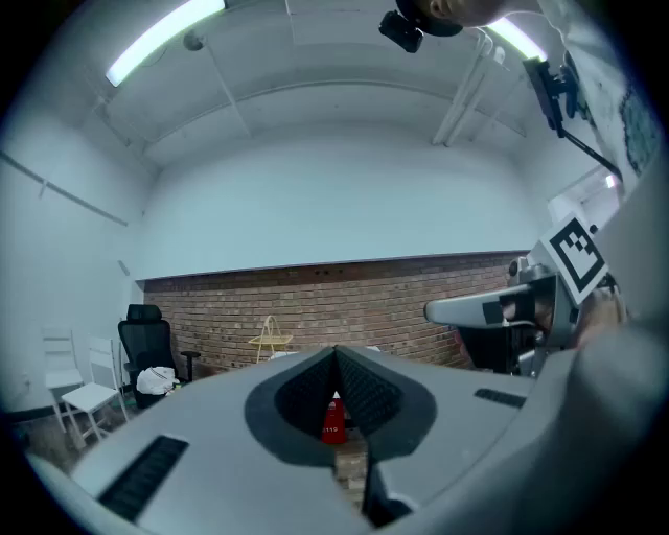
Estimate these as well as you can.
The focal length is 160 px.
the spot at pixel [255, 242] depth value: 119.0 cm.
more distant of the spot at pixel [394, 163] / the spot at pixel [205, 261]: The spot at pixel [394, 163].
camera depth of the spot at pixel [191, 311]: 121.8 cm.
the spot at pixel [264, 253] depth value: 117.4 cm.
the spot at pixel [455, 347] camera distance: 115.7 cm.
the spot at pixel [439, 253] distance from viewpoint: 117.7 cm.
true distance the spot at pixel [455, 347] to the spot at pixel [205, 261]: 237.7 cm.
